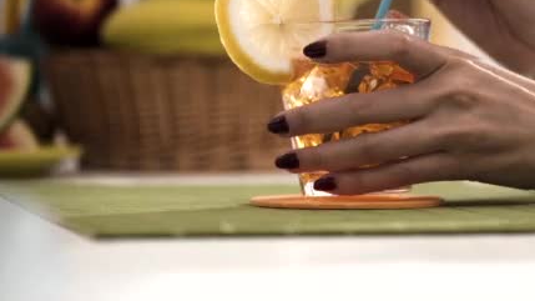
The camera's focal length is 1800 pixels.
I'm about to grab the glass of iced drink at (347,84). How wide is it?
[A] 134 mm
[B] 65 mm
B

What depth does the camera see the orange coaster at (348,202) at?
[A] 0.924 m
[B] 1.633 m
A

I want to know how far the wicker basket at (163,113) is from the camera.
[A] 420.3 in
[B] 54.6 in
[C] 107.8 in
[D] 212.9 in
B

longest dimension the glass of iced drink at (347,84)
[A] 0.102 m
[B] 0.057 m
A

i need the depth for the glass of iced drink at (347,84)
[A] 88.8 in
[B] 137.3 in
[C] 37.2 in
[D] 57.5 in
C

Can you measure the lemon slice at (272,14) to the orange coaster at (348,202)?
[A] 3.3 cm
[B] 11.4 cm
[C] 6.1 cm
B

